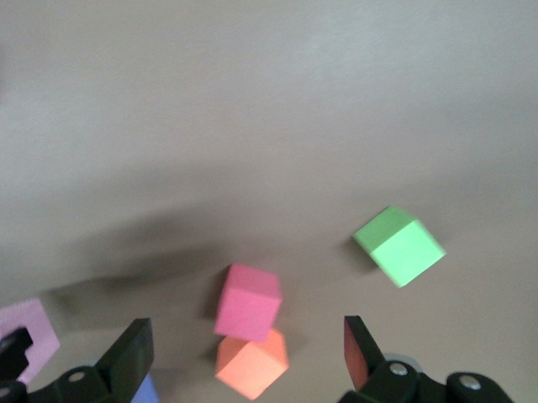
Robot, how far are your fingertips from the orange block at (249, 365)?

24.9 centimetres

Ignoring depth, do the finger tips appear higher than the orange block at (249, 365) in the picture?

yes

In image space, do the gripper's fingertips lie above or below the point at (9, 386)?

above

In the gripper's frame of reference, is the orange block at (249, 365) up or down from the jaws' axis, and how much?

15.3 centimetres down

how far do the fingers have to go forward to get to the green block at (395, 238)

18.3 centimetres

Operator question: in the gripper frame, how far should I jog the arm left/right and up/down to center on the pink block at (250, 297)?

1.0 centimetres to the left, 6.7 centimetres down

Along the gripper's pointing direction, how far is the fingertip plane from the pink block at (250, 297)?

18.7 centimetres

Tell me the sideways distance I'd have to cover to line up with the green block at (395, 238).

14.5 centimetres to the right

